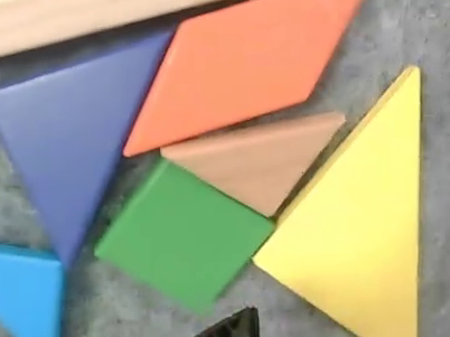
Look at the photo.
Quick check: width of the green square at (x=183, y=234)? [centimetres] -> 3.7 centimetres
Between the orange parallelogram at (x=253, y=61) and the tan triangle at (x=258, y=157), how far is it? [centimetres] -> 2.4 centimetres
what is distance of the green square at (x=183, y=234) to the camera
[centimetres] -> 14.2 centimetres
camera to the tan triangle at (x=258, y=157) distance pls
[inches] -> 5.4 inches
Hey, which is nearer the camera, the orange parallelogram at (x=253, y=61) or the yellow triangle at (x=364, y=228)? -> the orange parallelogram
